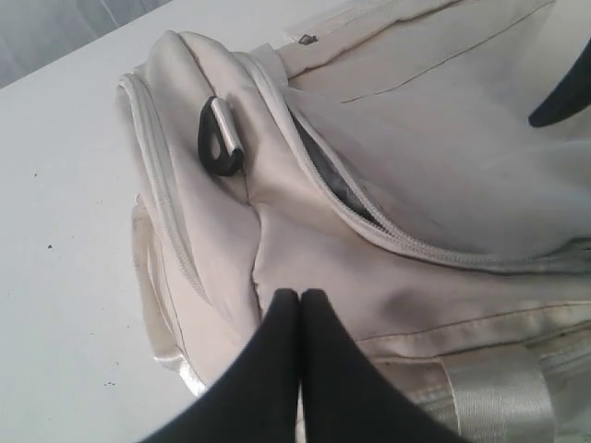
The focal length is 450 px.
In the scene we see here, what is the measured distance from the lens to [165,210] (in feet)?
0.727

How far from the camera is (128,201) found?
468 mm

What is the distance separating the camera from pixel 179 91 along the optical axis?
279 mm

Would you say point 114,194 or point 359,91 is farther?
point 114,194

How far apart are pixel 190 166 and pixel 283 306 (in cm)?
15.0

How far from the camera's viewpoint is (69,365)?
385 mm

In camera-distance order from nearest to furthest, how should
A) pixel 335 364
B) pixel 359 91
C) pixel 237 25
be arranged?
1. pixel 335 364
2. pixel 359 91
3. pixel 237 25

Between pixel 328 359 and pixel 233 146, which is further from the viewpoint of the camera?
pixel 233 146

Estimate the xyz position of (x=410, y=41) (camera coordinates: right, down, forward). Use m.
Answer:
(0.105, -0.145, 0.415)

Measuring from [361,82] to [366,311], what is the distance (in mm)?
263

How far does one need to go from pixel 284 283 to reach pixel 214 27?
514mm

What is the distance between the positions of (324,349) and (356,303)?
0.105 m

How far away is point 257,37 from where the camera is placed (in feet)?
1.919

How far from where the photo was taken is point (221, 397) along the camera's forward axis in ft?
0.230

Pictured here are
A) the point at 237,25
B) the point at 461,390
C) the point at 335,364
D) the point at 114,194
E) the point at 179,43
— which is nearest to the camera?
the point at 335,364

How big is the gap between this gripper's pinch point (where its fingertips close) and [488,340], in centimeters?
10.0

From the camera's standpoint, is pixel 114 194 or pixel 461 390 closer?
pixel 461 390

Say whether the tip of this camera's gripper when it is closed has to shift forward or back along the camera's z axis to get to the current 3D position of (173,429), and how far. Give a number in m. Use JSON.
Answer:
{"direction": "back", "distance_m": 0.058}

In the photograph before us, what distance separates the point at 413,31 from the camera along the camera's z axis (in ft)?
1.376

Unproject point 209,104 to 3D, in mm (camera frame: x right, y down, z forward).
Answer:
(-47, -53, 250)

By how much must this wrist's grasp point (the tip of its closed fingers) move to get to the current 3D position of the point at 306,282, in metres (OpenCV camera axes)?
(0.003, 0.003, 0.071)

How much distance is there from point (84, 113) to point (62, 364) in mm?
303

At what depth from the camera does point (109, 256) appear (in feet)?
1.431

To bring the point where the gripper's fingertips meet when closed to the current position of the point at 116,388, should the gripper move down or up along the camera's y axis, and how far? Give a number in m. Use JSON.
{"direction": "down", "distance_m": 0.118}

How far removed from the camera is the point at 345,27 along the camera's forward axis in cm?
41.9

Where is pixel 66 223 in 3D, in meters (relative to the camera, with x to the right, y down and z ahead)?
(-0.233, 0.023, 0.466)

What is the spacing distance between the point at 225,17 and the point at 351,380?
62.3 centimetres
